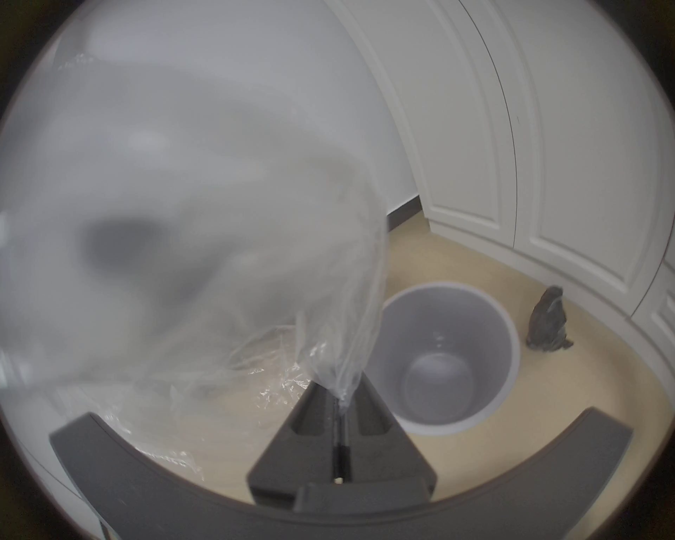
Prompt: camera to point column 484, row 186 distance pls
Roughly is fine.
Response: Around 38 cm.

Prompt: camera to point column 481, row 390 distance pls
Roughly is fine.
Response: Around 24 cm.

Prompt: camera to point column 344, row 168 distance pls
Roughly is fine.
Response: Around 75 cm.

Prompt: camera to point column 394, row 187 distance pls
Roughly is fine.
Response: Around 84 cm.

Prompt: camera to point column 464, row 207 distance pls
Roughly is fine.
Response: Around 50 cm.

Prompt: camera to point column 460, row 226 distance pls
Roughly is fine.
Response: Around 57 cm.

